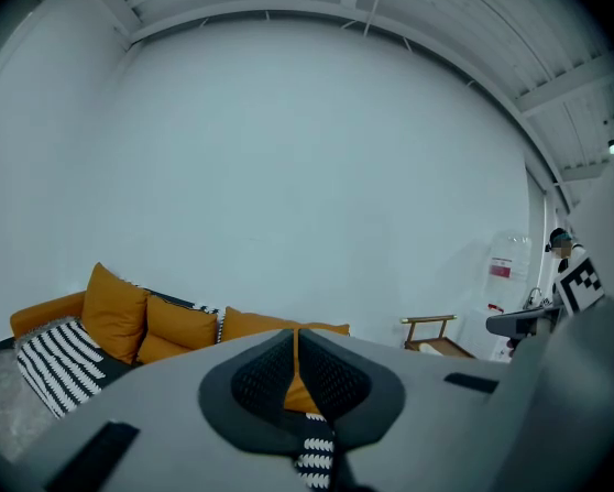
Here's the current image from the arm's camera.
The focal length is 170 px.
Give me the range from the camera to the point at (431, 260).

about 0.797 meters

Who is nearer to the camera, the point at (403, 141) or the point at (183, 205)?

the point at (183, 205)

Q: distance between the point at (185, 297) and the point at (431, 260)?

about 1.282 meters

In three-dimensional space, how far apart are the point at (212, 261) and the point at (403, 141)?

about 1.134 meters

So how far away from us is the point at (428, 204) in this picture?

about 0.780 meters

